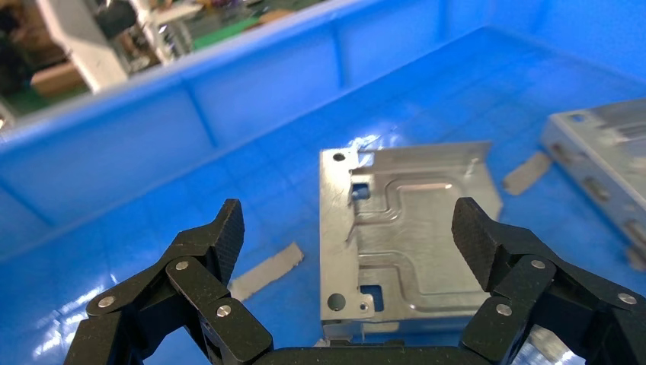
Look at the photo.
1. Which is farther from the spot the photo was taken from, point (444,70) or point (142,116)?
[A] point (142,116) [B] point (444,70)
B
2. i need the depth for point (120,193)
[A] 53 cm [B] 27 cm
B
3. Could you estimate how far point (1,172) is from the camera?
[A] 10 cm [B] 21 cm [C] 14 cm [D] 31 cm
B
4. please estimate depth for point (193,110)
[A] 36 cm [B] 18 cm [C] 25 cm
C
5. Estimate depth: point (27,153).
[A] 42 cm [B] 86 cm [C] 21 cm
C
